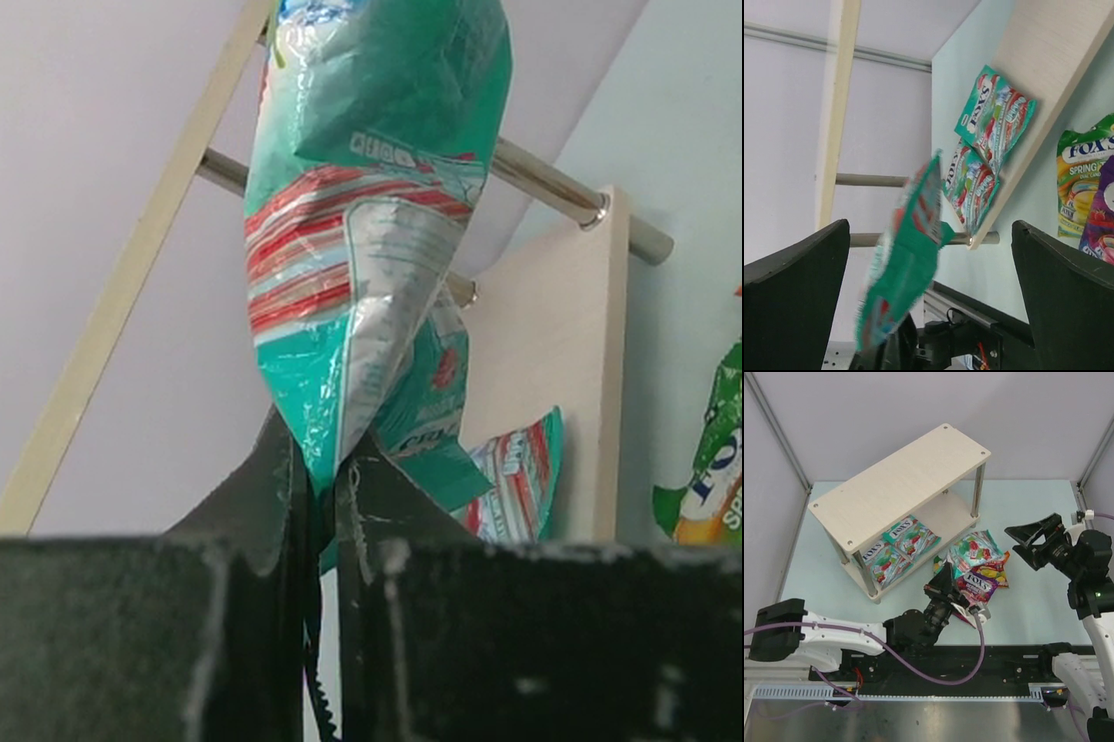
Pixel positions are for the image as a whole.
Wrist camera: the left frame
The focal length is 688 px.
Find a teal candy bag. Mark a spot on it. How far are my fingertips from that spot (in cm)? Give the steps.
Where the fingertips would meet: pixel (326, 408), depth: about 14.9 cm
Teal candy bag: pixel (373, 163), depth: about 10.8 cm
Ahead = object depth - fingertip depth = 10.8 - 14.9 = -4.1 cm
Right of the fingertips: about 0.8 cm
Down from the fingertips: about -4.3 cm
Total distance = sqrt(ahead^2 + right^2 + down^2) = sqrt((-4.1)^2 + 0.8^2 + (-4.3)^2) = 6.0 cm
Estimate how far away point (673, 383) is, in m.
0.45
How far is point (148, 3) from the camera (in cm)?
63.6
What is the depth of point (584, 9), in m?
0.70
